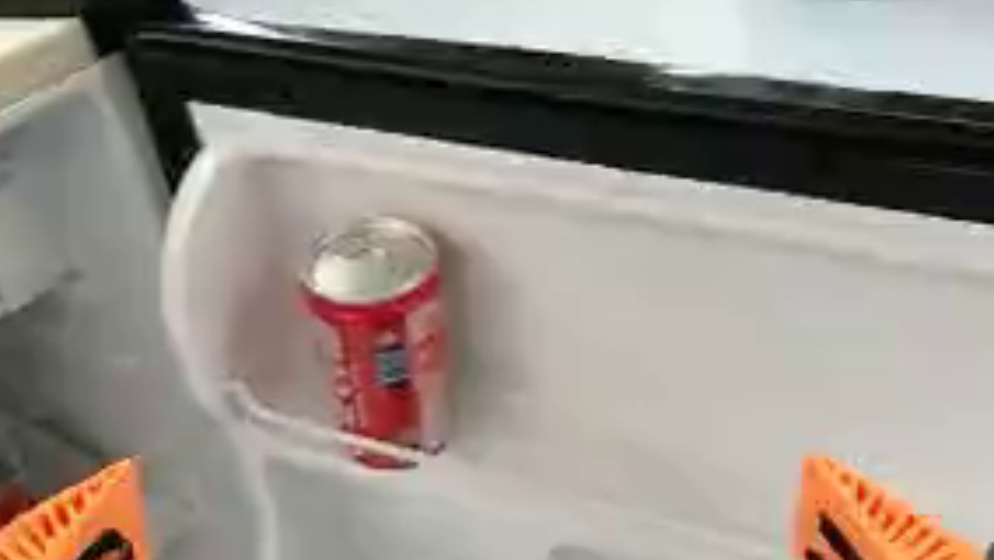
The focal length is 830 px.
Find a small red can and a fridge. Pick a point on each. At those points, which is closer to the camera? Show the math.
Small red can: pixel (372, 278), depth ≈ 32.4 cm
Fridge: pixel (12, 225), depth ≈ 44.3 cm
Comparison: 32.4 < 44.3
Closer: small red can
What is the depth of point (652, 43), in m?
2.141
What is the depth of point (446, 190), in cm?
32.6
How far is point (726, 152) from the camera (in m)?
0.272
